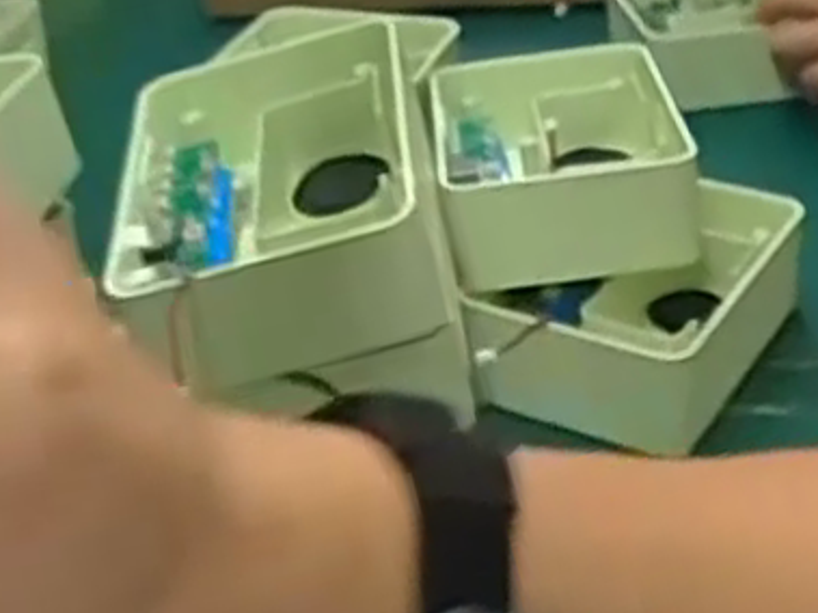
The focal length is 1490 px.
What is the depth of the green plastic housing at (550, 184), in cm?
66.1
